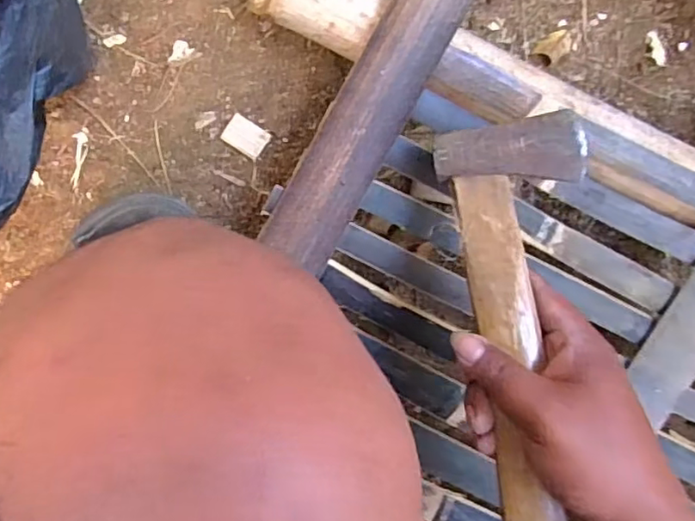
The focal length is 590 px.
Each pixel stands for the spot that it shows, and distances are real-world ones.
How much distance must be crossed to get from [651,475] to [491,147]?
19.2cm

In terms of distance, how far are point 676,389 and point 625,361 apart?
0.038 metres

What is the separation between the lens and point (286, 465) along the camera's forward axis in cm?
13.7

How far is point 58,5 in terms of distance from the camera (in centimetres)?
36.8

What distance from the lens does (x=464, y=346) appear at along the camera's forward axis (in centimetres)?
37.9

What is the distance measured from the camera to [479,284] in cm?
39.4

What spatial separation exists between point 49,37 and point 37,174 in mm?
138

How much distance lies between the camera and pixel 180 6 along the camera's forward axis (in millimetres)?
442

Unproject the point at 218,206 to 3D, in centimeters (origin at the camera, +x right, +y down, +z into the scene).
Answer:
(-11.4, -4.8, 50.1)

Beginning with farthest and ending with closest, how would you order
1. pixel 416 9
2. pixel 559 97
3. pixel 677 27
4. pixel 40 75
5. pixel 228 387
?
pixel 677 27 → pixel 559 97 → pixel 416 9 → pixel 40 75 → pixel 228 387

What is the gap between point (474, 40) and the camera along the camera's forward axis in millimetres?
440

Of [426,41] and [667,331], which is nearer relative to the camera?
[426,41]

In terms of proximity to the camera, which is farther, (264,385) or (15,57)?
(15,57)

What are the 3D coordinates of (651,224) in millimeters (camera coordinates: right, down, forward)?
(215, -32, 483)

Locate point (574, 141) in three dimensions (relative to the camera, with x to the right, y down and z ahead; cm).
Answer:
(13.6, -7.8, 39.4)

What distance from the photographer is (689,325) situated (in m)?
0.499

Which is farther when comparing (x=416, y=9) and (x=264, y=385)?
(x=416, y=9)

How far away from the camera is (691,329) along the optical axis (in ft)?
1.641

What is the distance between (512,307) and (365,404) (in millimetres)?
253

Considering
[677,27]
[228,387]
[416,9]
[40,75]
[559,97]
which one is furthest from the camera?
[677,27]

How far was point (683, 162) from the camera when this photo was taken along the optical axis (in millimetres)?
480

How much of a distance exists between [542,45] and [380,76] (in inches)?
6.76

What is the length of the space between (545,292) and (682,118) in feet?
0.816
